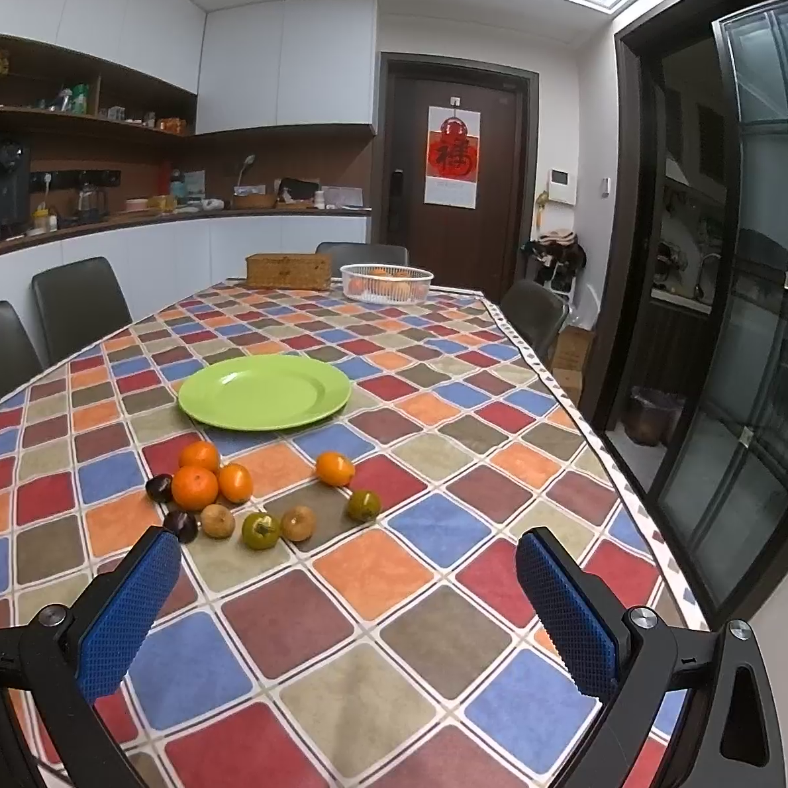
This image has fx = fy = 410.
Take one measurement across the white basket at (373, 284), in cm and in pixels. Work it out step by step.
Physical size ≈ 23.4 cm
Edge pixels: (342, 281), (429, 287)
Size in pixels = √((429 - 342)² + (287 - 281)²) = 87 px
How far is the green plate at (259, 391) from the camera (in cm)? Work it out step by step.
Physical size ≈ 21.6 cm
Edge pixels: (179, 398), (350, 386)
Size in pixels = √((350 - 179)² + (398 - 386)²) = 171 px
Depth = focal length × physical size / size in pixels = 410 × 21.6 / 171 = 51.8 cm
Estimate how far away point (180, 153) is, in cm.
209.9
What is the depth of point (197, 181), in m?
2.20
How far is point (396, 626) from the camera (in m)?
0.24
